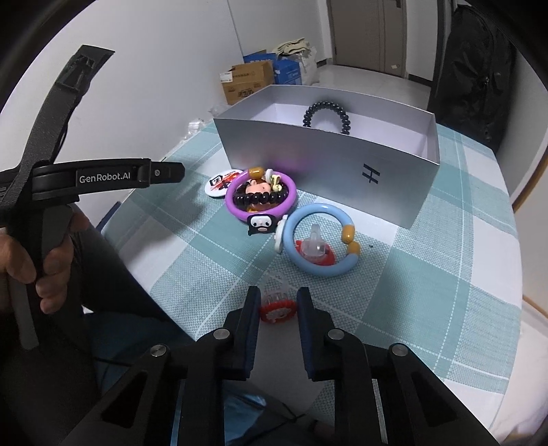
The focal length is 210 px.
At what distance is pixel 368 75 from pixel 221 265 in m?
2.294

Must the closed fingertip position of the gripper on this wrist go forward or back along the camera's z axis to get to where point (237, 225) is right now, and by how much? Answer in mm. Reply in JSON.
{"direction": "forward", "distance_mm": 39}

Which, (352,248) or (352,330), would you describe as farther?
(352,248)

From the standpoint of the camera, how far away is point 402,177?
0.113 metres

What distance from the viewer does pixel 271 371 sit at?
10.5 centimetres

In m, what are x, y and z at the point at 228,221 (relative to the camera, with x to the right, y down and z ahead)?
(-0.042, -0.014, 0.172)

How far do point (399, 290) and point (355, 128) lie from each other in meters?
0.168

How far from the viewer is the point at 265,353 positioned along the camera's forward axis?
4.39 inches

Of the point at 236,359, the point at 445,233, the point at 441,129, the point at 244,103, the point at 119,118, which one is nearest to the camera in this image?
the point at 236,359

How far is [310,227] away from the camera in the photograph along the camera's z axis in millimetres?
157

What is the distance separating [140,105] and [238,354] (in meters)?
1.096

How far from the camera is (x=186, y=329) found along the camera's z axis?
12.5cm

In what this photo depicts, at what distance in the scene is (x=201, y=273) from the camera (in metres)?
0.148

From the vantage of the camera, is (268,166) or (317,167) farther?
(268,166)

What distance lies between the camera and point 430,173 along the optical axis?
3.86 inches

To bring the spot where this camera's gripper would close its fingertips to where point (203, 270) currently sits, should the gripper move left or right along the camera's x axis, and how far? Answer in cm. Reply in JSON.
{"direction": "left", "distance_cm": 5.7}

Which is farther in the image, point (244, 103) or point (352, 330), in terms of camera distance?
point (244, 103)

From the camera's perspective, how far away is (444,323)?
9.8 cm

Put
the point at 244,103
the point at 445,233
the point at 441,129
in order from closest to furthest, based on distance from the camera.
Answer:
the point at 445,233
the point at 244,103
the point at 441,129

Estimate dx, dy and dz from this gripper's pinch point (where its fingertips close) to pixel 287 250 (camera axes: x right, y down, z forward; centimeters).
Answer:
(0.4, -2.9, 0.7)

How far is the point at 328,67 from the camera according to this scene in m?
1.713

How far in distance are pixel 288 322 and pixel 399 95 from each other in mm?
1841

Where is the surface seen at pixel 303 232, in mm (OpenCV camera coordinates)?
(18, -4, 155)

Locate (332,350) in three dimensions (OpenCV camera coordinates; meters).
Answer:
(0.020, 0.042, 0.070)

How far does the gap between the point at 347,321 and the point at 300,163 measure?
117mm

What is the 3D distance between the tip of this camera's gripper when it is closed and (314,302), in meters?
0.021

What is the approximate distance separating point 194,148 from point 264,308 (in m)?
0.240
